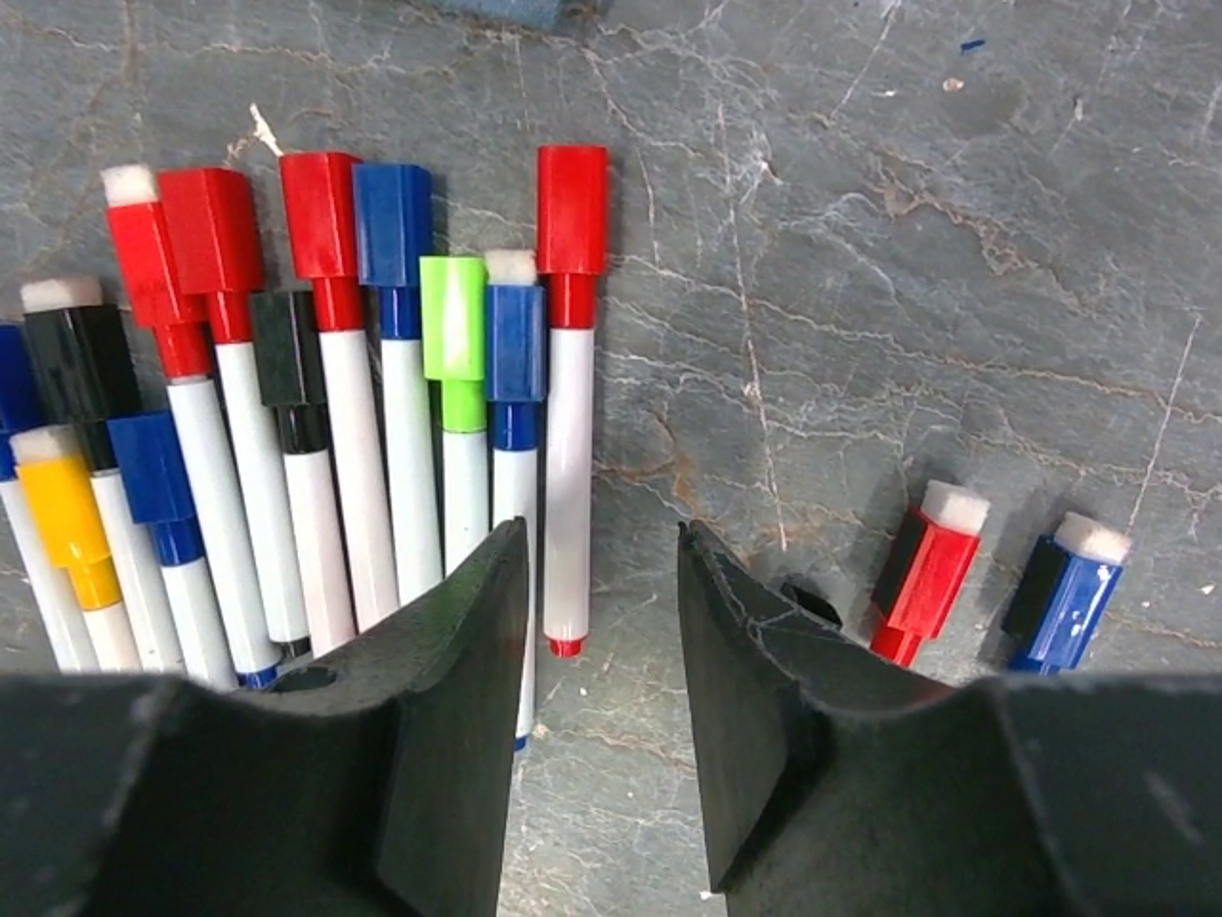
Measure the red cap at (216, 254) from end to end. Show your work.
Real size ~ 3.3 cm
Edge pixels: (201, 169), (232, 340)
Size in pixels = sqrt((232 - 201)**2 + (340 - 169)**2) = 174 px
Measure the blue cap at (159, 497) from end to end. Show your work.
Real size ~ 3.3 cm
Edge pixels: (139, 416), (176, 564)
Size in pixels = sqrt((176 - 139)**2 + (564 - 416)**2) = 153 px
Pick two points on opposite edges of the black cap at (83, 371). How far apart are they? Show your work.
Real size ~ 3.4 cm
Edge pixels: (69, 309), (107, 469)
Size in pixels = sqrt((107 - 69)**2 + (469 - 309)**2) = 164 px
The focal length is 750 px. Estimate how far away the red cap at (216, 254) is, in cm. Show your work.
Depth = focal length * real size / size in pixels = 750 * 3.3 / 174 = 14.2 cm
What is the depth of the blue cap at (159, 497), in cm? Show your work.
Depth = focal length * real size / size in pixels = 750 * 3.3 / 153 = 16.2 cm
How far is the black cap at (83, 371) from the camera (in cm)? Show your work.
Depth = focal length * real size / size in pixels = 750 * 3.4 / 164 = 15.5 cm
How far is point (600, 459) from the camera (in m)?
0.162
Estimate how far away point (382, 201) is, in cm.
14.0
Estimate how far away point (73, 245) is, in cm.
15.9
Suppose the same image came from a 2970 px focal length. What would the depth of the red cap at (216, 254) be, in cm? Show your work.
Depth = focal length * real size / size in pixels = 2970 * 3.3 / 174 = 56.3 cm
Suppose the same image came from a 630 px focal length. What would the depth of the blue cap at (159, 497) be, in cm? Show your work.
Depth = focal length * real size / size in pixels = 630 * 3.3 / 153 = 13.6 cm
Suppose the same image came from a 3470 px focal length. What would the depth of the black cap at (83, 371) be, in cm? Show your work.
Depth = focal length * real size / size in pixels = 3470 * 3.4 / 164 = 71.9 cm
